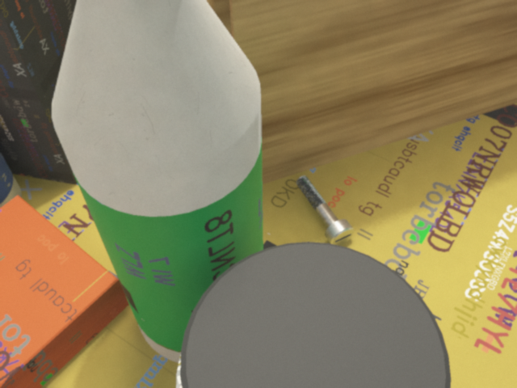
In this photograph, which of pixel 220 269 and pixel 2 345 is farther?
pixel 2 345

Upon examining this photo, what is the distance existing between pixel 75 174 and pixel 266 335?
0.264 feet

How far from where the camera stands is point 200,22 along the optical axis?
156 millimetres

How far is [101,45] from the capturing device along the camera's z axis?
150 millimetres

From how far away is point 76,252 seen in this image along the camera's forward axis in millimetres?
290

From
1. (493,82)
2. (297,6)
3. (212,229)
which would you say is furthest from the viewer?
(493,82)

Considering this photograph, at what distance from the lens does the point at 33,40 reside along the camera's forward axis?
0.282 m

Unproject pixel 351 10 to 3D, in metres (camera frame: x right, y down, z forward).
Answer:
(0.045, -0.088, 0.273)

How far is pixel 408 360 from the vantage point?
0.559 feet

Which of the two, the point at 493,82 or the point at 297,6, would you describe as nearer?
the point at 297,6

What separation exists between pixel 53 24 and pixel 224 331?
203mm

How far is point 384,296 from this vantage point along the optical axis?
183 millimetres

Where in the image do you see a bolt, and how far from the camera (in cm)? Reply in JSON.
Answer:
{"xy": [334, 225], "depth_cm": 31.5}

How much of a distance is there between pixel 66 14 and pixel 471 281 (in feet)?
0.861

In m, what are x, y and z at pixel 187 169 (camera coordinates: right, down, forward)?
(-0.021, -0.007, 0.167)

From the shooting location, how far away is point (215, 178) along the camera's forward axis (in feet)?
0.577

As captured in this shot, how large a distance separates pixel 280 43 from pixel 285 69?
17 millimetres

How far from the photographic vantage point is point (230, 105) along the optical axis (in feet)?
0.551
